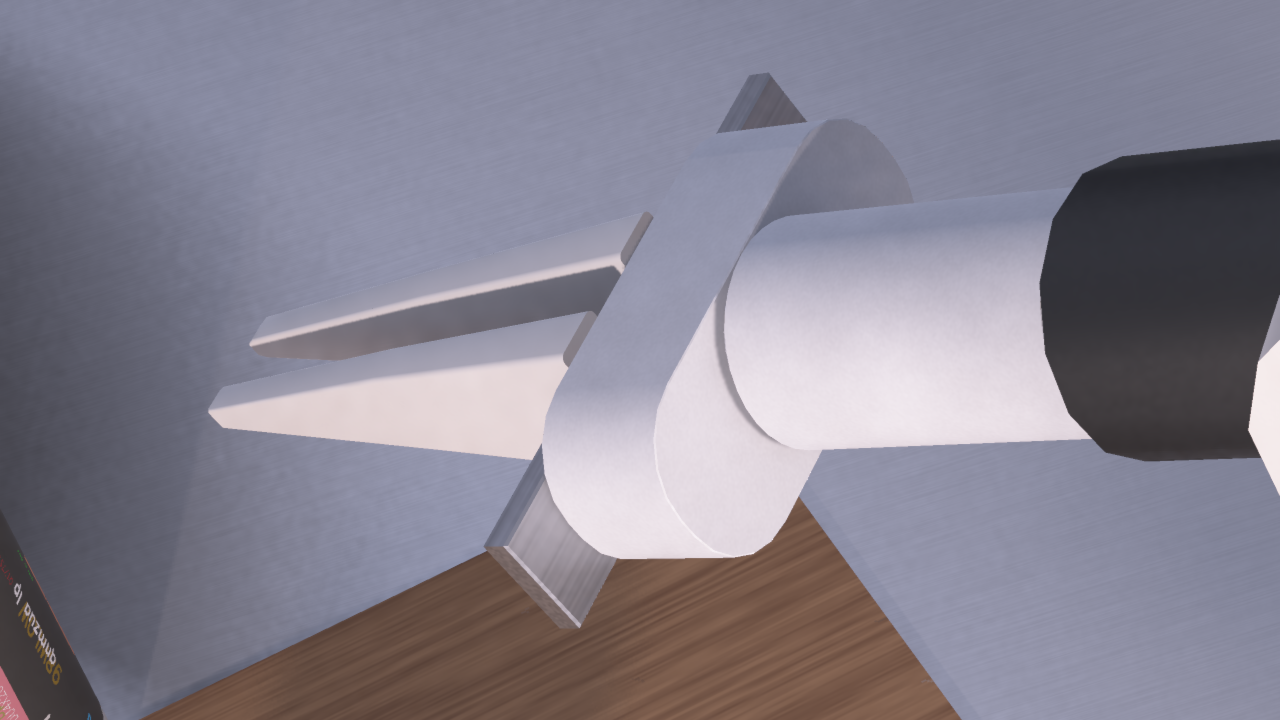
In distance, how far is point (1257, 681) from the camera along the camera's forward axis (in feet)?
2.932

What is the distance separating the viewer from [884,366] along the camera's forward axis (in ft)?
1.976

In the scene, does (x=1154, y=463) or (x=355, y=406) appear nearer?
(x=355, y=406)

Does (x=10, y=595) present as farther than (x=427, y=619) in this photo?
No

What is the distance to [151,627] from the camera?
1.008 metres

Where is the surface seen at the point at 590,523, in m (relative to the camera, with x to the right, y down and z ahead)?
(-0.009, 0.029, 0.635)

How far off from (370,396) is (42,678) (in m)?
0.256

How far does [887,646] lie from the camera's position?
930mm

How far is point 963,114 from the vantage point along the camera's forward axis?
1.087 metres

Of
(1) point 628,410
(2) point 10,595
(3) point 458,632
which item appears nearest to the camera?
(1) point 628,410

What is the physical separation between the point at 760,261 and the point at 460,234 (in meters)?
0.486

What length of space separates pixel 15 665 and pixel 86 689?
0.040 m

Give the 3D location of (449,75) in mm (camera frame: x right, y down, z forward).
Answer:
(-61, -92, 1167)

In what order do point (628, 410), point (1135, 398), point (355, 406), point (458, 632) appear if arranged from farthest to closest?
point (458, 632) → point (355, 406) → point (628, 410) → point (1135, 398)

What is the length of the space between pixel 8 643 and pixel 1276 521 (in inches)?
12.76

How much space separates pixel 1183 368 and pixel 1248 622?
1.195 feet

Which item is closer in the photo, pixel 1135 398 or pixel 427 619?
pixel 1135 398

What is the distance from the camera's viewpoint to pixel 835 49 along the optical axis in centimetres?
112.6

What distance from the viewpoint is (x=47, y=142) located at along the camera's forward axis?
1195mm

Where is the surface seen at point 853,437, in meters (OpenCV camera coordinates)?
(0.037, 0.013, 0.622)

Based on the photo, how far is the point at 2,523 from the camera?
0.911 metres

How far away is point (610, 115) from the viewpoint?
1.130 meters

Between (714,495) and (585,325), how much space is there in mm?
46
